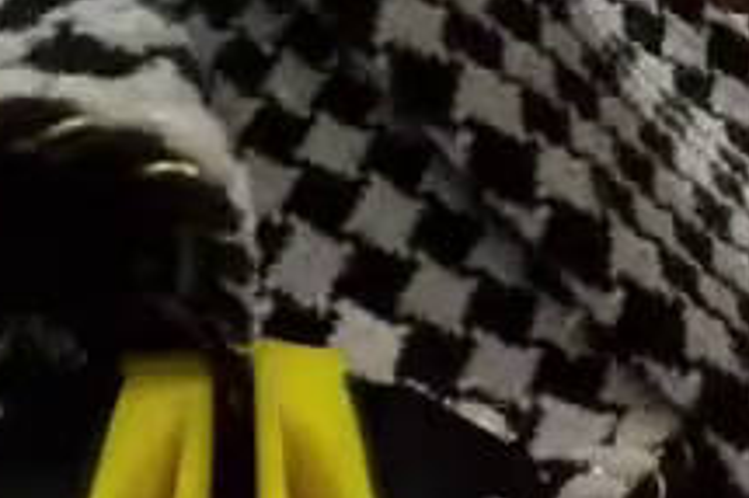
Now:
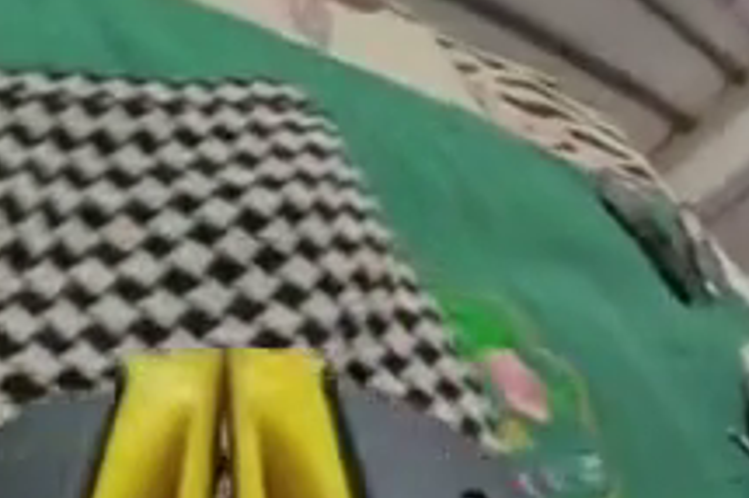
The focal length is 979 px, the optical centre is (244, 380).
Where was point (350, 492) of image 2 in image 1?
moved
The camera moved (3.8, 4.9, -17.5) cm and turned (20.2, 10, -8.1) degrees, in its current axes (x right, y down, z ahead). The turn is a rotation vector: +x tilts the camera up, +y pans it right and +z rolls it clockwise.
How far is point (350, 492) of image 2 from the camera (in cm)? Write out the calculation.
Same point in image 1: it moved, so can't triangulate
Estimated depth: about 10.1 cm
